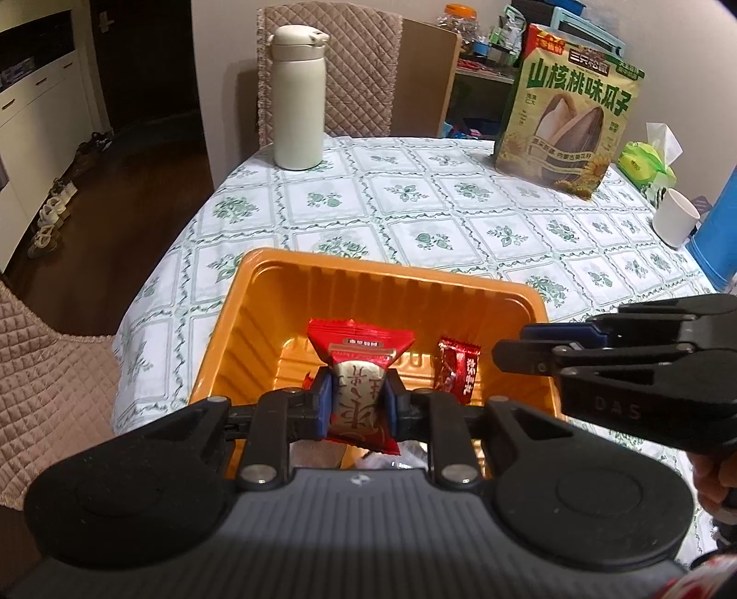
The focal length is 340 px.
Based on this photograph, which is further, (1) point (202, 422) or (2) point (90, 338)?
(2) point (90, 338)

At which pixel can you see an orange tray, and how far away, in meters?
[368, 265], 0.228 meters

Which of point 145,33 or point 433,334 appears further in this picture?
point 145,33

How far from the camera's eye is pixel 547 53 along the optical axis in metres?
0.313

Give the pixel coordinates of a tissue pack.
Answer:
[645, 166]

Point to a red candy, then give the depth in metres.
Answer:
[455, 368], 0.237 metres

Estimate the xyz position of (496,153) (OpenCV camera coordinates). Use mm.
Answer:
(211, -213, 471)

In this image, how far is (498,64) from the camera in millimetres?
881

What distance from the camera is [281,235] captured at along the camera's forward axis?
338 mm

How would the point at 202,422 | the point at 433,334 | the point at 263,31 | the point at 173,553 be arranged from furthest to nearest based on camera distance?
the point at 263,31 > the point at 433,334 > the point at 202,422 > the point at 173,553

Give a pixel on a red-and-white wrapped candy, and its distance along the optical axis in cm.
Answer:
[357,368], 13.8 cm

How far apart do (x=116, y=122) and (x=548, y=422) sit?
3.231 m

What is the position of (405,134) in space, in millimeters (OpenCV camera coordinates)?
(165, -573, 1155)

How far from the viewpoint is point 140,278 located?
1.209 meters

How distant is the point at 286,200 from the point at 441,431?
34.3cm

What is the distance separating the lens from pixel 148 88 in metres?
1.947

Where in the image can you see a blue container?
(718,230)

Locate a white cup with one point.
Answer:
(675, 224)

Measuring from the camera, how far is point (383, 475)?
61 millimetres

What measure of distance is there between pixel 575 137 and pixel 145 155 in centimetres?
239.4

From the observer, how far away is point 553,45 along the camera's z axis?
0.303 m

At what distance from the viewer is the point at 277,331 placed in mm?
244

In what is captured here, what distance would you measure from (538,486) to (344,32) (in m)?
1.095
